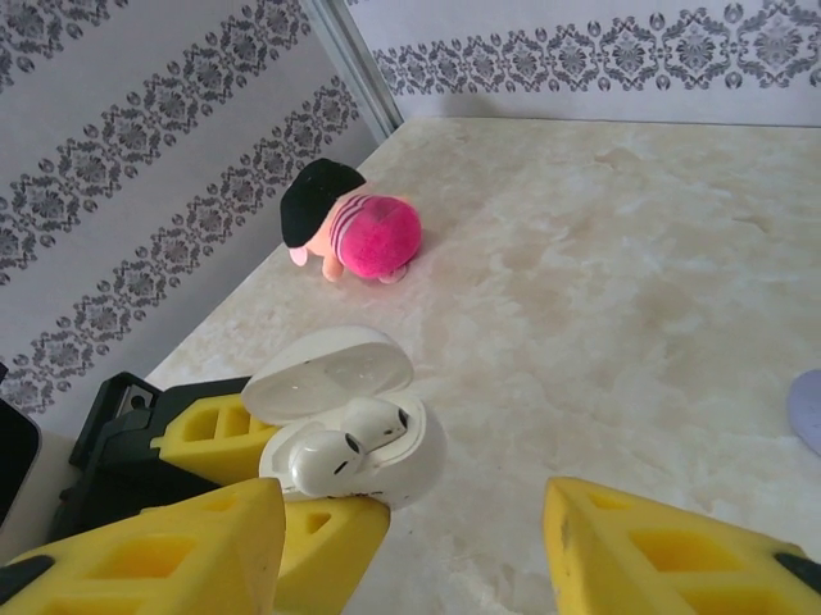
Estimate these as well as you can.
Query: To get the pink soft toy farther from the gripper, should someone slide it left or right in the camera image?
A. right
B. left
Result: B. left
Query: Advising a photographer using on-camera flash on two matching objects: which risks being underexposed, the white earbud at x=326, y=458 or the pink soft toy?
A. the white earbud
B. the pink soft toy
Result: B. the pink soft toy
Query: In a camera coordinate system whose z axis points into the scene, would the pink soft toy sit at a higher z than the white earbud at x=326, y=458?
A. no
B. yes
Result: B. yes
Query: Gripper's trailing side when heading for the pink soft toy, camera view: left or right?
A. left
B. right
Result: B. right
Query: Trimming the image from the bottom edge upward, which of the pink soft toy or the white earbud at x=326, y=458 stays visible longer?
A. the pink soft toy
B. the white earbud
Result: A. the pink soft toy
